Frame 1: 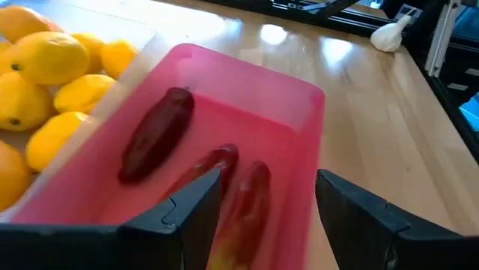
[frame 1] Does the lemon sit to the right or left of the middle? left
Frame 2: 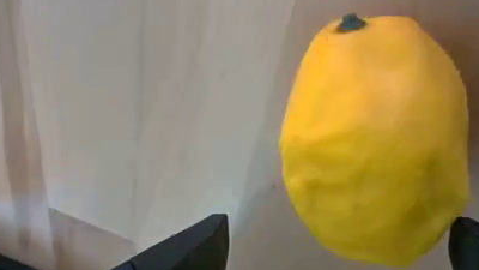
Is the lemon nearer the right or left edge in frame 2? right
